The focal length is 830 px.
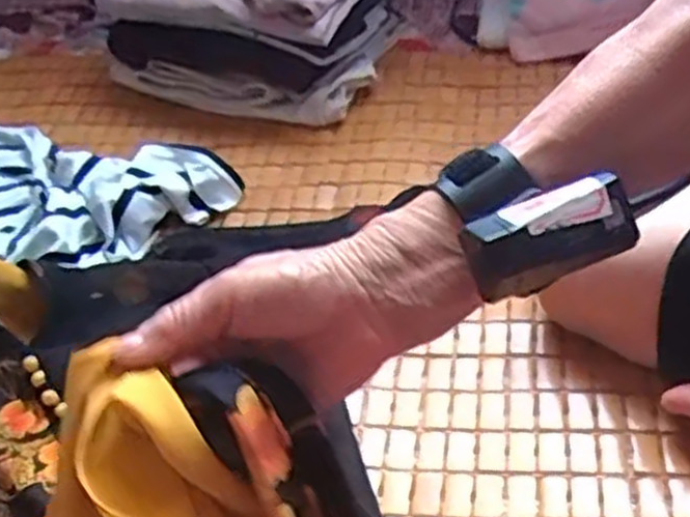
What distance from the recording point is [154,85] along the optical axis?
93.3 cm

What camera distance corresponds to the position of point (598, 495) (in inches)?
19.86

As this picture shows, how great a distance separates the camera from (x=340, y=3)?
85.6 cm

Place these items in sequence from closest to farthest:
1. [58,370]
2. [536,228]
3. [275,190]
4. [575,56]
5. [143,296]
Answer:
[536,228] → [58,370] → [143,296] → [275,190] → [575,56]

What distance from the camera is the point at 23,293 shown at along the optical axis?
690 millimetres

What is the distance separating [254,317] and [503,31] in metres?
0.661

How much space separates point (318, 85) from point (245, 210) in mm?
187

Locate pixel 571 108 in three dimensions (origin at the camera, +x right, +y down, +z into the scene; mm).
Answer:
(101, -66, 370)

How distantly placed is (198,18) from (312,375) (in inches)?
24.38

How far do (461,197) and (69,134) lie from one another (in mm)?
670

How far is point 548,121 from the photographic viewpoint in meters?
0.372

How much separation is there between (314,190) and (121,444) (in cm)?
47.7

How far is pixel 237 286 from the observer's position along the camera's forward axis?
36.1 centimetres

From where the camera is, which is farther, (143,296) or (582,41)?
(582,41)

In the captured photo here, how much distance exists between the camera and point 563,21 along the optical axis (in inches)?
35.19

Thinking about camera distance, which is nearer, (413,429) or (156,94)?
(413,429)

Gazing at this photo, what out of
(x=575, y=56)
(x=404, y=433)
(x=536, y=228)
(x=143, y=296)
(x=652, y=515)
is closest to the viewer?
(x=536, y=228)

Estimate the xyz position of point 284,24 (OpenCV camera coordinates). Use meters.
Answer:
(-0.055, -0.222, 0.832)

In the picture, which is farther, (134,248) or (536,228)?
(134,248)

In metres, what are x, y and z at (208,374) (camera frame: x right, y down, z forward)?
(-0.058, 0.051, 0.363)

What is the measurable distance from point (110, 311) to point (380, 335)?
0.390 meters

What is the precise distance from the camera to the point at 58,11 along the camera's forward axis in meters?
1.148

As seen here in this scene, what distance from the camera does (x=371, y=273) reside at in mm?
357
